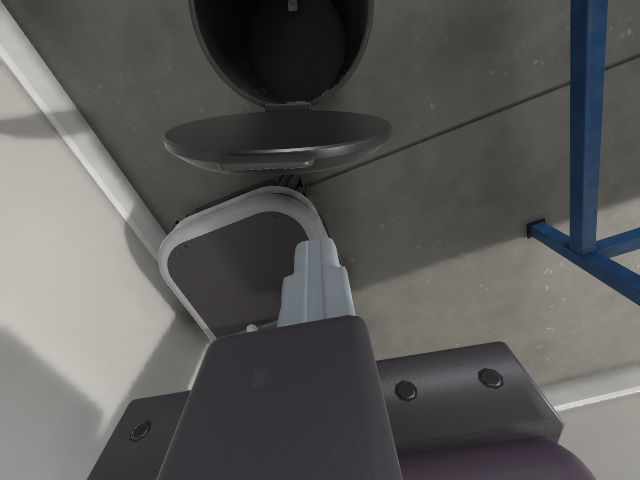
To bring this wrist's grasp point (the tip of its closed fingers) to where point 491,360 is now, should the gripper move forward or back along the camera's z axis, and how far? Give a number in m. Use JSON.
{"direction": "back", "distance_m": 0.094}

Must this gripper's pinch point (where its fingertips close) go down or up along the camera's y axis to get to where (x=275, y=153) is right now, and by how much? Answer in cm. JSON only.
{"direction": "up", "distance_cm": 7.9}

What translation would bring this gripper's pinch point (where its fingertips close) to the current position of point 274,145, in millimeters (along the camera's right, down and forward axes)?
(-37, -90, 82)

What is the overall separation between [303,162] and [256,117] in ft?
0.702

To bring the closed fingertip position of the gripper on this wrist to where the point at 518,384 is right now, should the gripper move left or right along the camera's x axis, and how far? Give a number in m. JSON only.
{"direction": "right", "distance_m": 0.041}

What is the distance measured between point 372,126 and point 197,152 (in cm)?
17.7

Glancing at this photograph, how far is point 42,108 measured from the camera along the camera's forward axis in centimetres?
65.7

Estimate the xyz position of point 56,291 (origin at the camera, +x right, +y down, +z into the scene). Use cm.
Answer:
(-51.2, 10.0, 56.1)

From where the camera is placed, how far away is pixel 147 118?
2.492ft

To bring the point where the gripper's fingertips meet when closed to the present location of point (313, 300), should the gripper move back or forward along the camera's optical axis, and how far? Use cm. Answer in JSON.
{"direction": "back", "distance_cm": 4.9}

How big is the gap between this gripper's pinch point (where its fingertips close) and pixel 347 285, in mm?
47

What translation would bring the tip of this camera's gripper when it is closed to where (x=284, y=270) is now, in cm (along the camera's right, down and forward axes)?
(-8.4, 6.1, 53.3)

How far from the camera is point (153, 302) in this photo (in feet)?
2.572

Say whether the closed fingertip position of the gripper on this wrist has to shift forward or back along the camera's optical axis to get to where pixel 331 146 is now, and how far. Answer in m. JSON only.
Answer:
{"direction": "forward", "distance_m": 0.079}

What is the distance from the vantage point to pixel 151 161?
2.654 ft

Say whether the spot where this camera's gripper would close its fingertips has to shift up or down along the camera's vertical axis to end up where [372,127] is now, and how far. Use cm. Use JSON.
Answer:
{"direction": "up", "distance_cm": 12.8}

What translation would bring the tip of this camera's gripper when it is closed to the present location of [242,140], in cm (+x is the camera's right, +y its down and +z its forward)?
(-6.9, -10.1, 10.2)

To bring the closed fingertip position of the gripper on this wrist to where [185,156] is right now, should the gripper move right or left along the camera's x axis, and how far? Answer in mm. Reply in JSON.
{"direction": "left", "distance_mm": 116}

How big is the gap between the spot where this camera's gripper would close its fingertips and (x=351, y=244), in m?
0.791

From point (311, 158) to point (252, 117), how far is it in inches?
8.31
